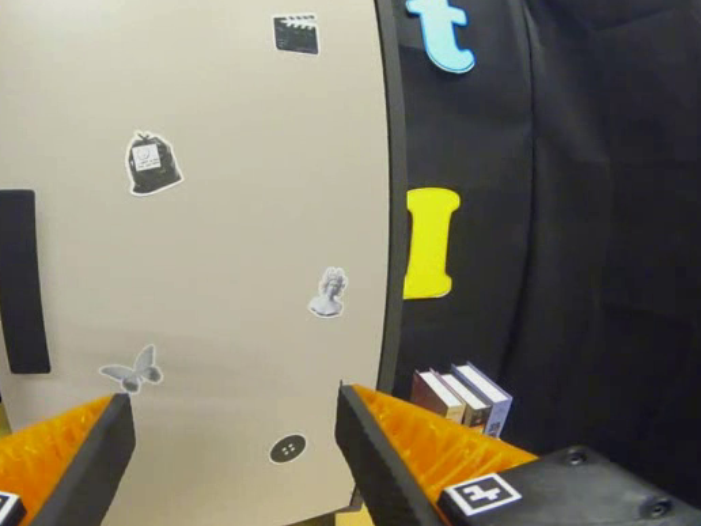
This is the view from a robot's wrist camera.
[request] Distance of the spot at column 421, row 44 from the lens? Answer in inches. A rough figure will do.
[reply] 53 inches
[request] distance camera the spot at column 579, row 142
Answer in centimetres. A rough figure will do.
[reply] 108 centimetres
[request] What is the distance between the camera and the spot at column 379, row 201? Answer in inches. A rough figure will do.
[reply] 17 inches
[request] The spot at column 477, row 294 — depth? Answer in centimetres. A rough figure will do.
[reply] 142 centimetres
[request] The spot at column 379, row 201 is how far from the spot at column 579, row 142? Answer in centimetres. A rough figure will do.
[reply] 96 centimetres
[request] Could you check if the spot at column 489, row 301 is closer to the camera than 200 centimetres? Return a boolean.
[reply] true
